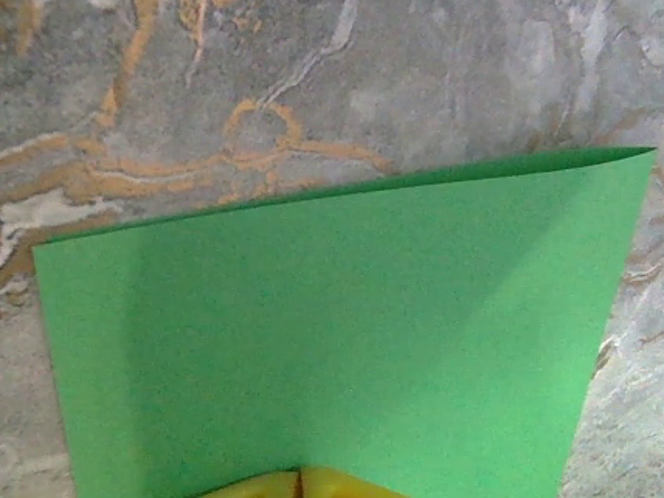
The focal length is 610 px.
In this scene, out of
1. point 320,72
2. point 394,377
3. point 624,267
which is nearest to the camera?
point 320,72

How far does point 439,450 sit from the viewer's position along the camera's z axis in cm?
10.7

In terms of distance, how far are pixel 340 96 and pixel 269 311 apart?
2.7cm

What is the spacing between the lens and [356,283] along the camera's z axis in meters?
0.082

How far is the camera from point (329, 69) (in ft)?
0.236

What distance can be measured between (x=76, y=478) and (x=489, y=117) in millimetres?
73

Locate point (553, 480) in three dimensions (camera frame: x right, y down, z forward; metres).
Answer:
(0.049, 0.052, 0.137)

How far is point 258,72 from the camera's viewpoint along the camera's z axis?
0.218ft

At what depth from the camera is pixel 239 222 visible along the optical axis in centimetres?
6.9

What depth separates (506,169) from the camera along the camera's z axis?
0.095 m

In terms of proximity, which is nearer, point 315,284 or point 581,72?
point 315,284

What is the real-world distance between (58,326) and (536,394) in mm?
91

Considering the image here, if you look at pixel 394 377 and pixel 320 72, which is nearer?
pixel 320 72

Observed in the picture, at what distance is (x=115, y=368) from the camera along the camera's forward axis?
0.216ft

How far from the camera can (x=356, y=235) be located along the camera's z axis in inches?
3.15

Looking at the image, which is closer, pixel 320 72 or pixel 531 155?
pixel 320 72

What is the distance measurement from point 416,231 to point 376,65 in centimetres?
2.3

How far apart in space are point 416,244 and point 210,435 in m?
0.038

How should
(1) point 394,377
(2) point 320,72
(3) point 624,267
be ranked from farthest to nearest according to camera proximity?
(3) point 624,267
(1) point 394,377
(2) point 320,72

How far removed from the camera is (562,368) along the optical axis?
12.2cm

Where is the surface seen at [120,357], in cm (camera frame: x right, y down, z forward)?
(-2.4, 1.2, 6.6)

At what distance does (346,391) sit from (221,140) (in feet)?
0.138

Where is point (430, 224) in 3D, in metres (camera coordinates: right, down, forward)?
(0.014, -0.003, 0.087)
